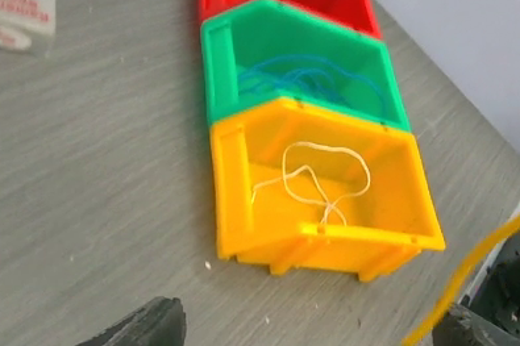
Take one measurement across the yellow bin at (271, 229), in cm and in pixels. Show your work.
Actual span: about 13.4 cm
Edges: (322, 108), (332, 270)
Span in pixels = sqrt((332 - 322)^2 + (270 - 108)^2) = 162 px
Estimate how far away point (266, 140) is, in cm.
43.3
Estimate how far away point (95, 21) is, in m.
0.452
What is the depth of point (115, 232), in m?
0.371
